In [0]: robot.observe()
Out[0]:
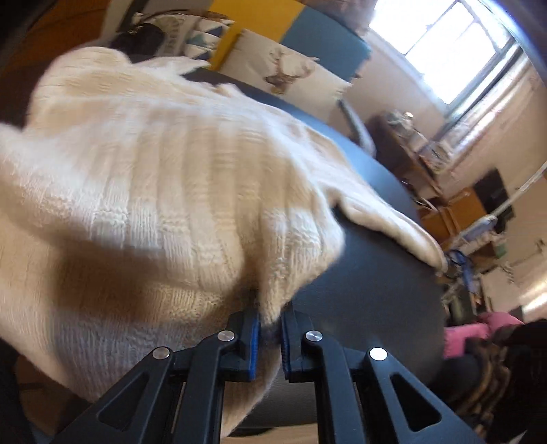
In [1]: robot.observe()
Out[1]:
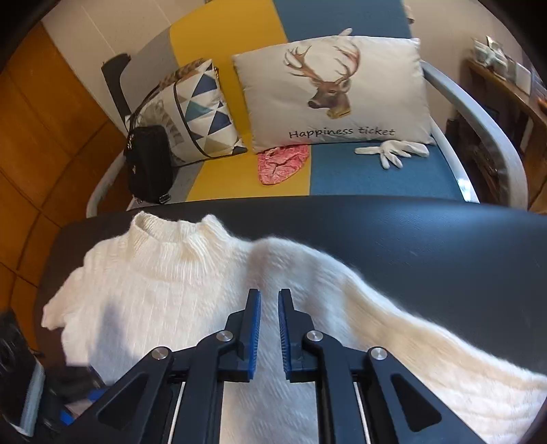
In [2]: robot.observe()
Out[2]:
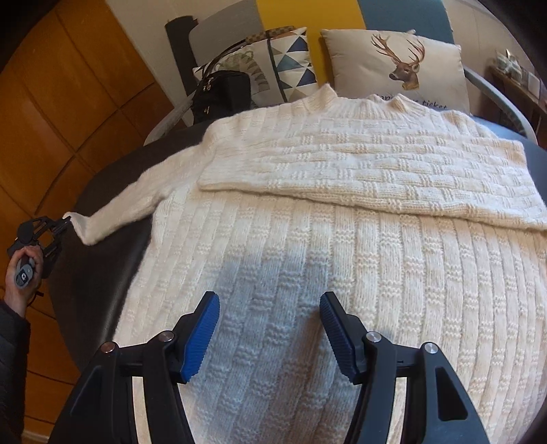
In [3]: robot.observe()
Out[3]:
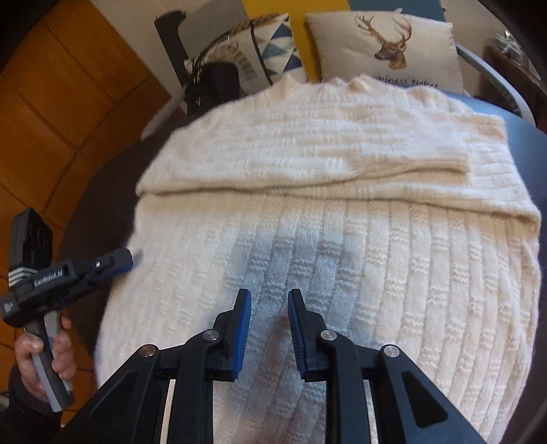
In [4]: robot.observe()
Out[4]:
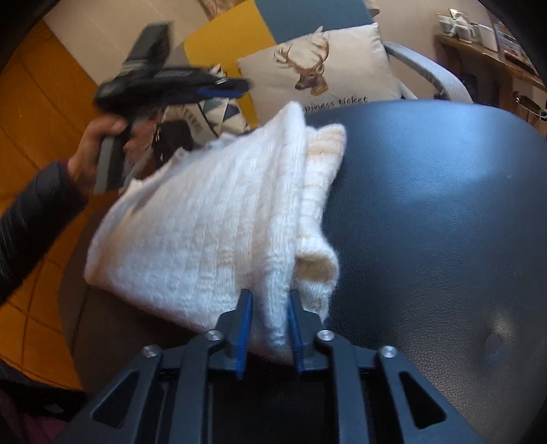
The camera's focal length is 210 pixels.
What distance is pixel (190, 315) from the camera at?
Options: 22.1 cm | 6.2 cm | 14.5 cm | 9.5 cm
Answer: 14.5 cm
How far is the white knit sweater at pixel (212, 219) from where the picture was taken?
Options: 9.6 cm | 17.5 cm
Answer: 17.5 cm
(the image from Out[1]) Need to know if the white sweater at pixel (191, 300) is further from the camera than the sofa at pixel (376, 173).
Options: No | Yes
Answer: No
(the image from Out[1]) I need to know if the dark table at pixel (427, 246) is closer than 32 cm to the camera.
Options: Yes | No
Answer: Yes
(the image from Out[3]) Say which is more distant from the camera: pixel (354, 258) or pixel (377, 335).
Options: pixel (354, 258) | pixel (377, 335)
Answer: pixel (354, 258)
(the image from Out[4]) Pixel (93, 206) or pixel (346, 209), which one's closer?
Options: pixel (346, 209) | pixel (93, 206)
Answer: pixel (346, 209)
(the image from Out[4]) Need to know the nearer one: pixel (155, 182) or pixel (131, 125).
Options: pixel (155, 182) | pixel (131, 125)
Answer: pixel (131, 125)
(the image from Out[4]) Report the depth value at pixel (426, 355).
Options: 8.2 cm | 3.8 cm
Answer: 8.2 cm
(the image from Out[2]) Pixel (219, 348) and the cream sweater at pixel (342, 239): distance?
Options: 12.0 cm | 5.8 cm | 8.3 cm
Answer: 12.0 cm
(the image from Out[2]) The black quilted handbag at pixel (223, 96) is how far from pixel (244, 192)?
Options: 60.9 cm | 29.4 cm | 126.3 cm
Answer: 60.9 cm
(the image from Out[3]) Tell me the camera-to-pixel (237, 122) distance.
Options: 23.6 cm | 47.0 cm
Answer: 23.6 cm
